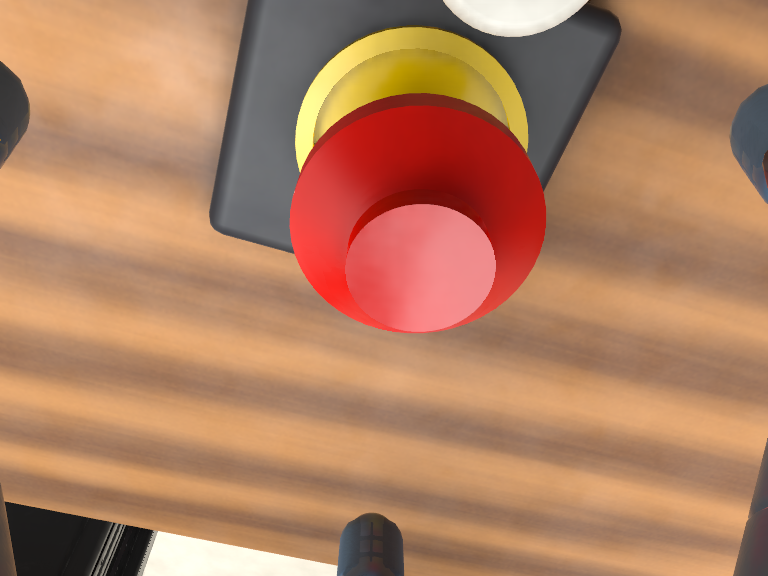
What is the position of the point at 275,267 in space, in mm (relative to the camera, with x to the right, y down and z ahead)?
(-46, -9, 267)

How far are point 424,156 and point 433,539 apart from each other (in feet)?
0.95

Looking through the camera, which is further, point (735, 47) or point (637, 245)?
point (637, 245)

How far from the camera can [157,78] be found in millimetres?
224

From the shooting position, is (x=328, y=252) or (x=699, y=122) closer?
(x=328, y=252)

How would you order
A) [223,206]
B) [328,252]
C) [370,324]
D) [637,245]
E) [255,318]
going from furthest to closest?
[255,318]
[637,245]
[223,206]
[370,324]
[328,252]

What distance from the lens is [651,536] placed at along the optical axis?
1.208ft

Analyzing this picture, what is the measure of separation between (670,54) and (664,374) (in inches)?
5.94

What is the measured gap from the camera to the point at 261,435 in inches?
12.76

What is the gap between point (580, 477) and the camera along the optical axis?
340mm

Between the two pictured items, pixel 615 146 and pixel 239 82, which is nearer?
pixel 239 82

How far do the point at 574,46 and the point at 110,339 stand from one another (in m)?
0.23

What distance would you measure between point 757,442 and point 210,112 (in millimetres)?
310

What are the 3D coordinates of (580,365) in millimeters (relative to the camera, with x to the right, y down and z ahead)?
(93, 37, 296)

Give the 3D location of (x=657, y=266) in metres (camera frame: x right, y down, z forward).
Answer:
(0.116, -0.009, 0.265)

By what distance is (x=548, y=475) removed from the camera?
1.113 feet

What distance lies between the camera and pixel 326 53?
20.4 centimetres

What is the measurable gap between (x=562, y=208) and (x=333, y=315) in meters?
0.11

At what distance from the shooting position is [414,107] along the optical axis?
0.15 meters

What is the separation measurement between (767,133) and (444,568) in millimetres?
351

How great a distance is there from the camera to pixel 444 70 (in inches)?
8.02

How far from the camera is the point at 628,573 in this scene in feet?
1.28

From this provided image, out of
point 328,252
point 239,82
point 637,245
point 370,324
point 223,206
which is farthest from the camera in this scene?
point 637,245
